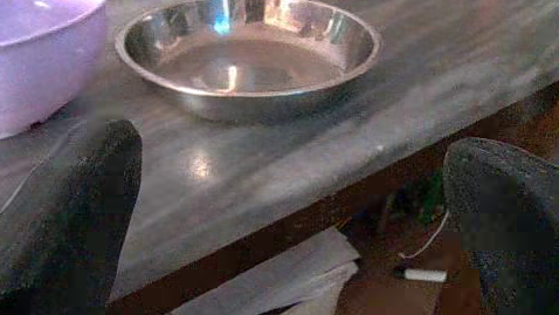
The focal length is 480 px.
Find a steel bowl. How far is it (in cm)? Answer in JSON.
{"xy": [237, 52], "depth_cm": 32.6}
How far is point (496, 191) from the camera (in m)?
0.084
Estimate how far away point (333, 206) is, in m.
0.244
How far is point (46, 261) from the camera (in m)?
0.061
